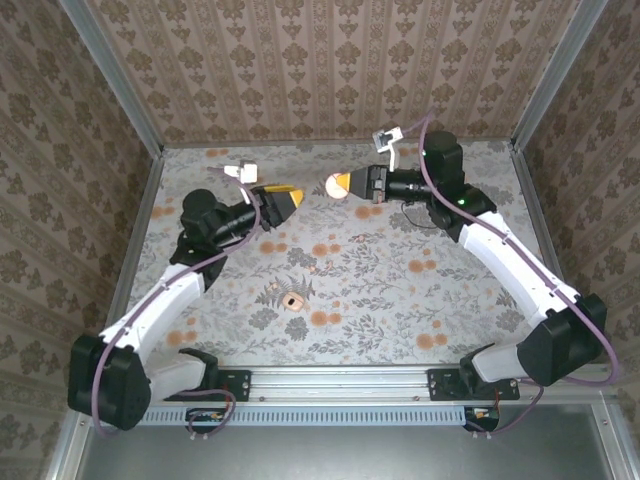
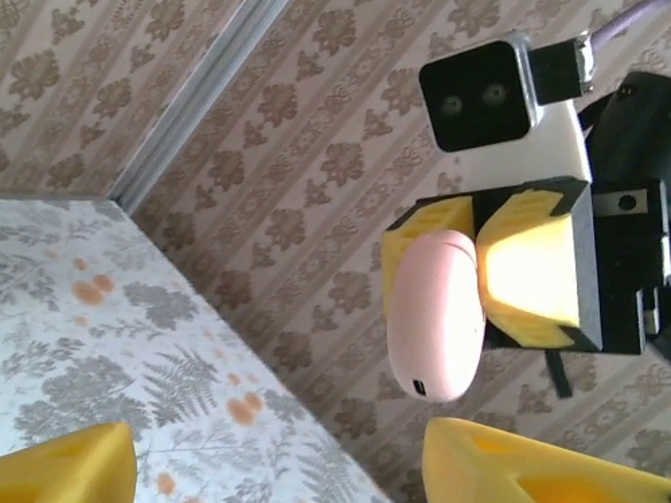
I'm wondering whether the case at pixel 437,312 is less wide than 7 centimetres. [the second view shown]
yes
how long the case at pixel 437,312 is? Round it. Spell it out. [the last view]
five centimetres
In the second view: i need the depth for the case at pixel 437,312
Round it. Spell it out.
fourteen centimetres
